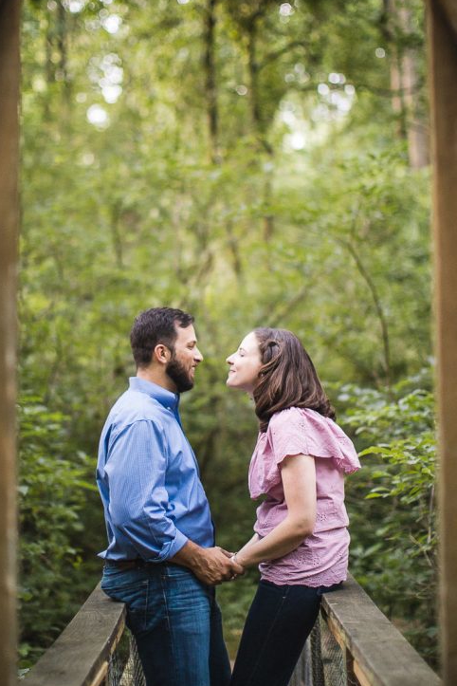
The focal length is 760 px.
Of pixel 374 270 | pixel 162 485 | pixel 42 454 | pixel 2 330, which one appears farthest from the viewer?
pixel 374 270

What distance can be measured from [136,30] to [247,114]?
7.13ft

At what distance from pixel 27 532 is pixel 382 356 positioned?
4130 millimetres

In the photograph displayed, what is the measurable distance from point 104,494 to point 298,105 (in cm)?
1309

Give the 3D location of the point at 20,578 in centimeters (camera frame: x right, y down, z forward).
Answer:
(-146, 164, 540)

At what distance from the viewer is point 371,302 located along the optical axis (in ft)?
27.1

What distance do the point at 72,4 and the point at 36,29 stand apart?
2.38 meters

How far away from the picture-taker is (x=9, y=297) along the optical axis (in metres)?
1.59

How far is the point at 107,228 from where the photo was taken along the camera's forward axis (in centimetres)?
943

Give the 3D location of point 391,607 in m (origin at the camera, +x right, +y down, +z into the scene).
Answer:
(1.06, 1.72, 5.04)

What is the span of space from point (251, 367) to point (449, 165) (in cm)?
135

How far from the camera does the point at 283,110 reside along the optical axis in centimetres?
1445

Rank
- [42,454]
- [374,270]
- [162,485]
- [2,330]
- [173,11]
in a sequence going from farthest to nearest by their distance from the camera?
[173,11] > [374,270] > [42,454] > [162,485] > [2,330]

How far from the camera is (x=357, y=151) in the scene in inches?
460

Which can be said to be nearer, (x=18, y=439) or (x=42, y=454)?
(x=18, y=439)

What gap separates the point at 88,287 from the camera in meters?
8.67

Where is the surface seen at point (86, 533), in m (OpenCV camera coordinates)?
(-1.41, 1.89, 7.65)

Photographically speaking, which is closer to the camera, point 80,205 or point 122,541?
point 122,541

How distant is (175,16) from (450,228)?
10056 mm

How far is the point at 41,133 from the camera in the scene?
10492 mm

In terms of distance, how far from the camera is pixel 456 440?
5.23 ft

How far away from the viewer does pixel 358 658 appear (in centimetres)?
228

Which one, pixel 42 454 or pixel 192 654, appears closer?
pixel 192 654
